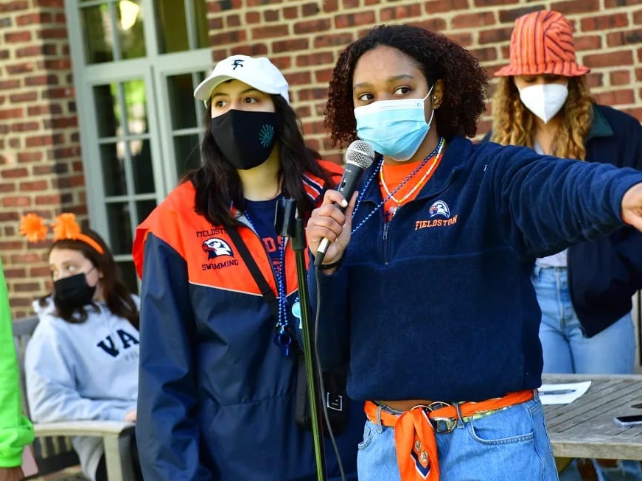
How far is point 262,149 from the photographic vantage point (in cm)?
322

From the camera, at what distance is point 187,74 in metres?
6.83

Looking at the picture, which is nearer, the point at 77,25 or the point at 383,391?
the point at 383,391

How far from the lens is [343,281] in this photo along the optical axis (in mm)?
2510

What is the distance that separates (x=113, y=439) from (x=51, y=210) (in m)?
2.86

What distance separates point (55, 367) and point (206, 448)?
1924 millimetres

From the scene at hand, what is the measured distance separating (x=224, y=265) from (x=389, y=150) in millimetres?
758

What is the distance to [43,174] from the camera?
7.02 metres

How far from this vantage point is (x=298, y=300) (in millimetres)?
2751

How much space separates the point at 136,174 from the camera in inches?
280

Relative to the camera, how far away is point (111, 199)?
7180 mm

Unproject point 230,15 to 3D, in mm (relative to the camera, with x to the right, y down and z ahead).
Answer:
(-487, -1207, 6299)

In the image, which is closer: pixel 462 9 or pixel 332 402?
pixel 332 402

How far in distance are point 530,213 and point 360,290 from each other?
1.38 feet

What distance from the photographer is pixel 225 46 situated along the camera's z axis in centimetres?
632

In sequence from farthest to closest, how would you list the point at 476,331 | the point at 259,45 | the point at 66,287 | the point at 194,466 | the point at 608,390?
the point at 259,45, the point at 66,287, the point at 608,390, the point at 194,466, the point at 476,331

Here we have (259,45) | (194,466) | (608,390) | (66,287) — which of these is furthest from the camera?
(259,45)

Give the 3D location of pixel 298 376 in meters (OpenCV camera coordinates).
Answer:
(-0.06, 0.36, 3.10)

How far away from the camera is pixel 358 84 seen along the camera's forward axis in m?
2.58

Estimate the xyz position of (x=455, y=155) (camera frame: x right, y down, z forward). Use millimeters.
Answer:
(289, -183, 2533)

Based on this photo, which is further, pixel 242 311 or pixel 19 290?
pixel 19 290

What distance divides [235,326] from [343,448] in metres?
0.44

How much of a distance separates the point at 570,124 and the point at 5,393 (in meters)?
2.14
